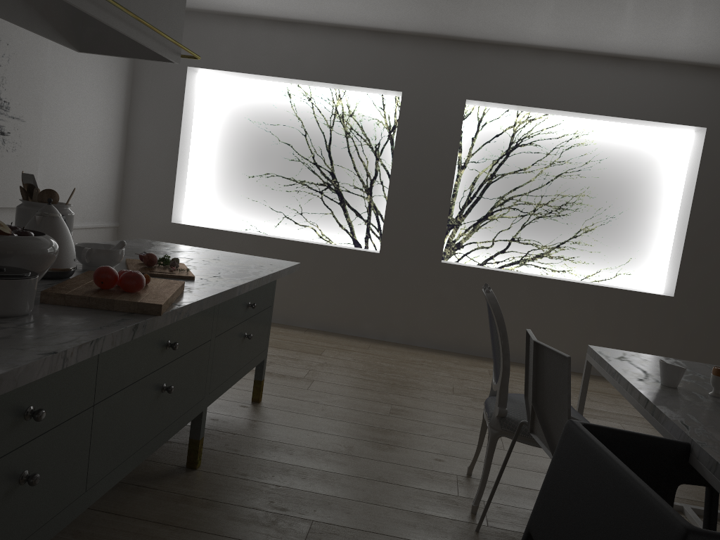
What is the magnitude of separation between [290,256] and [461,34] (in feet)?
6.97

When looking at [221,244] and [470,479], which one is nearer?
[470,479]

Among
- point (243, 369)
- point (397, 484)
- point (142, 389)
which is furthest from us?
point (243, 369)

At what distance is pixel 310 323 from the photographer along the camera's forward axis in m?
5.07

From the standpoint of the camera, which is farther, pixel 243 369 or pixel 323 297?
pixel 323 297

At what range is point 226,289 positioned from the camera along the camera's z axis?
6.88 feet

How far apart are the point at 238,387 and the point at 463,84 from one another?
285 cm

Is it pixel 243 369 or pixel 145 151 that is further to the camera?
pixel 145 151

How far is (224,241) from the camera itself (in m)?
5.10

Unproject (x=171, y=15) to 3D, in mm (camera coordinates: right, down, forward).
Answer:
(-659, -893, 2185)

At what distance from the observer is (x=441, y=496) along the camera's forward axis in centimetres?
240

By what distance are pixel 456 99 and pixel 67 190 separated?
2925 millimetres

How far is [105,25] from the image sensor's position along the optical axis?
2314 millimetres

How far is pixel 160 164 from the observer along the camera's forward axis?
5103 mm

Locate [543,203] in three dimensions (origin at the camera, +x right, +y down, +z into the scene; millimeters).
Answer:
(1517, -548, 5144)

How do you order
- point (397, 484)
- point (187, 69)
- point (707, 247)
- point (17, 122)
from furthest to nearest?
point (187, 69) → point (707, 247) → point (17, 122) → point (397, 484)

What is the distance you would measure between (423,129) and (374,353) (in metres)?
1.76

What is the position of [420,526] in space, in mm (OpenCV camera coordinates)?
(207, 884, 2150)

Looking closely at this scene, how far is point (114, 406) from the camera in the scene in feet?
5.28

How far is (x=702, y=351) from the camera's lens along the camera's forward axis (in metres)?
4.70

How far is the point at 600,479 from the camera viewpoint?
1.40m

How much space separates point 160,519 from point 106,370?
689 mm

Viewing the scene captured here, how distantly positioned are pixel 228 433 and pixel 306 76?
10.2 ft
